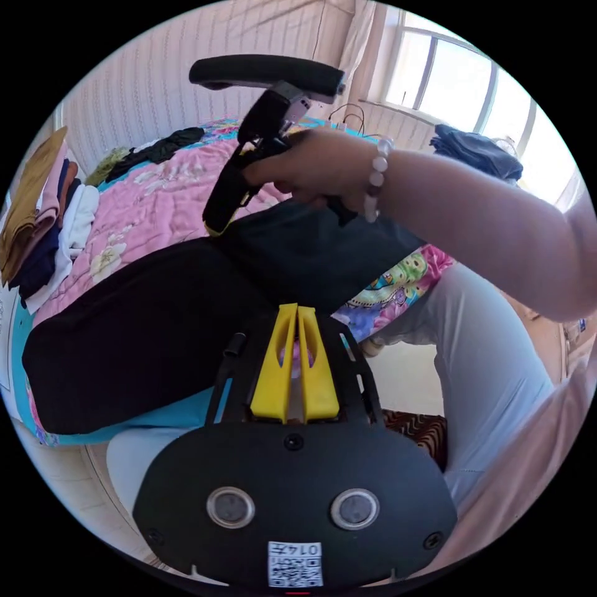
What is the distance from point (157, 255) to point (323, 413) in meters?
0.261

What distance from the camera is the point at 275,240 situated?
9.21 inches

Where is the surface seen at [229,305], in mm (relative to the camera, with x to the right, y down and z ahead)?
(-86, 2, 195)

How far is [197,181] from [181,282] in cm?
35.1

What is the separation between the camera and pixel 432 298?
341 mm

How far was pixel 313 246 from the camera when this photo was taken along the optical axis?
24.2cm

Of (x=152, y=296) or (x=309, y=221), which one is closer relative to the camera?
(x=152, y=296)

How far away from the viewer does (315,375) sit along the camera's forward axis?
0.244 ft

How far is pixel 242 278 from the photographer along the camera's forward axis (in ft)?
0.697

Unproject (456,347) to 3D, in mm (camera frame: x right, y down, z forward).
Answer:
(295, 83, 250)

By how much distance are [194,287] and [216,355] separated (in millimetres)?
86

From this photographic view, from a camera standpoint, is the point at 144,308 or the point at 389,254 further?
the point at 389,254

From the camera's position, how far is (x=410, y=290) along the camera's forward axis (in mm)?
311

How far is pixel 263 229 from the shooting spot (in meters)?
0.237

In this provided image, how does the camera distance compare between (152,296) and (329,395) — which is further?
(152,296)

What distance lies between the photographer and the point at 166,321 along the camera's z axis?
167 millimetres

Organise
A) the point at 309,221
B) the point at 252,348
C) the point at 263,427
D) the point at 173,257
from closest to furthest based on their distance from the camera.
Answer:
the point at 263,427 → the point at 252,348 → the point at 173,257 → the point at 309,221

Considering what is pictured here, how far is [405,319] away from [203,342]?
1.506 ft

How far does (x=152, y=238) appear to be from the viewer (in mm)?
226

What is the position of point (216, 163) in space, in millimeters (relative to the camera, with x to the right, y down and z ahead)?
(-263, -432, 393)

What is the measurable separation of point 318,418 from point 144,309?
220 mm

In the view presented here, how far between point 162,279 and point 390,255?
0.344 m

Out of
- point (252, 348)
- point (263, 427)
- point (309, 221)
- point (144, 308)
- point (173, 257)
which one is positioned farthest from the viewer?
point (309, 221)
